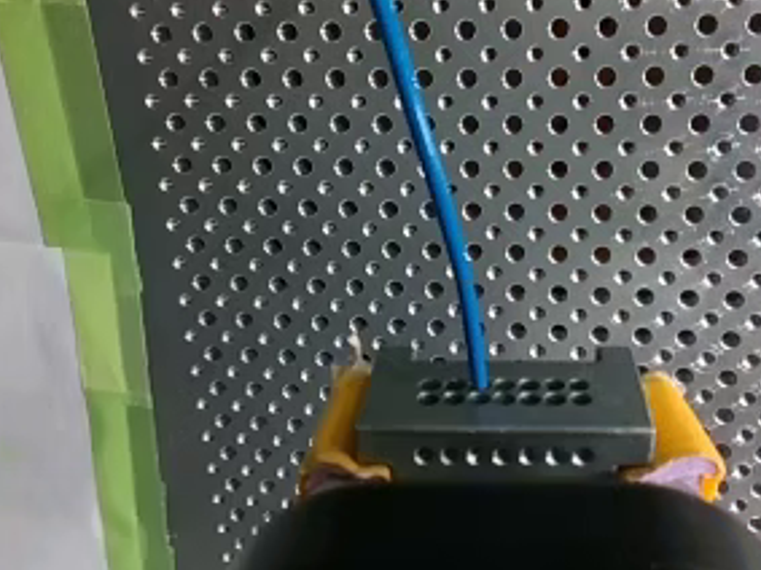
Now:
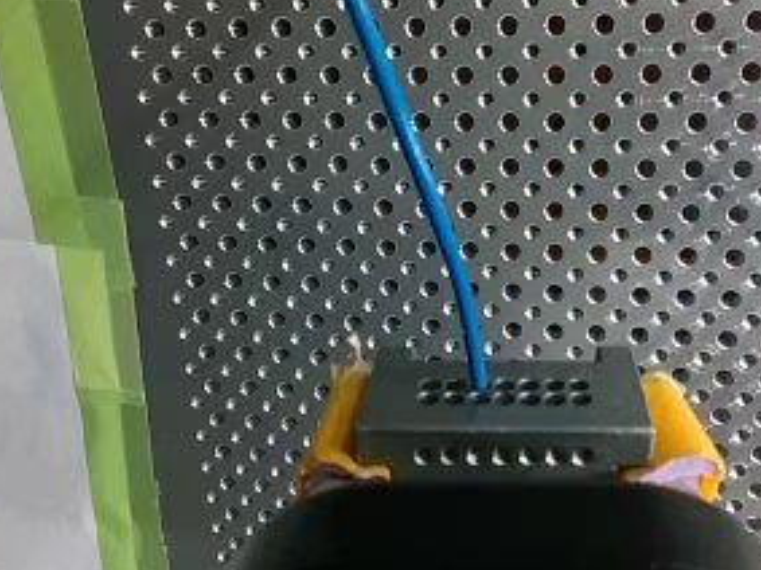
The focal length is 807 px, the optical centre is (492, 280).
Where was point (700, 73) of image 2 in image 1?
[703, 76]
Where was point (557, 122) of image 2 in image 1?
[561, 124]
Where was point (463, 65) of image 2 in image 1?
[468, 68]
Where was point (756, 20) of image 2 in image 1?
[759, 22]
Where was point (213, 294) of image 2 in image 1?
[219, 296]
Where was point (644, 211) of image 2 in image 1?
[647, 212]
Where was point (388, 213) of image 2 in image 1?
[393, 215]
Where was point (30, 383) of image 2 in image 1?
[37, 385]
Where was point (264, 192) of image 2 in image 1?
[270, 194]
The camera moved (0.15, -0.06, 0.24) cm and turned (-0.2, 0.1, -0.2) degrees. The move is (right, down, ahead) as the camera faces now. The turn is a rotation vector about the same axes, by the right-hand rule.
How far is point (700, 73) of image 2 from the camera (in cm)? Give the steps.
In image 1: (703, 76)
Lens distortion: small
With the camera's turn undone = (703, 76) rotated by (0.2, -0.1, 0.2) degrees = (702, 74)
Parallax in x = 702 − 700 = 2 px, too small to triangulate
Estimated depth ≈ 34.0 cm
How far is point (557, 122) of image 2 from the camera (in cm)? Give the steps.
In image 1: (561, 124)
Lens distortion: small
With the camera's turn undone = (561, 124) rotated by (0.2, -0.1, 0.2) degrees = (560, 121)
Parallax in x = 560 − 557 = 3 px, too small to triangulate
Estimated depth ≈ 35.8 cm
